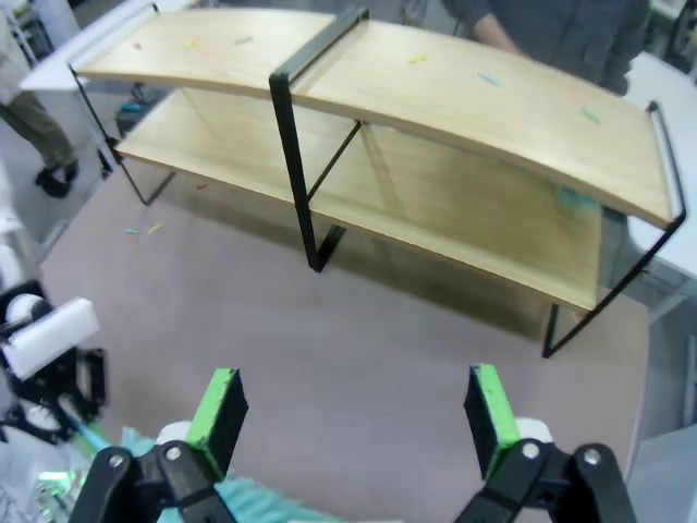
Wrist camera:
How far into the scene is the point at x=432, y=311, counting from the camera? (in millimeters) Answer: ~606 mm
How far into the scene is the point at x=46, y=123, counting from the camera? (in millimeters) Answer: ~1630 mm
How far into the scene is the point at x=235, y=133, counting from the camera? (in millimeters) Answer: ~608 mm
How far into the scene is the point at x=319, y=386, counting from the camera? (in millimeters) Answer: ~553 mm
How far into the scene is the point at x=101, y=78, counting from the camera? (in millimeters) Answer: ~452 mm
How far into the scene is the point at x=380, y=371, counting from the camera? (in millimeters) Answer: ~561 mm
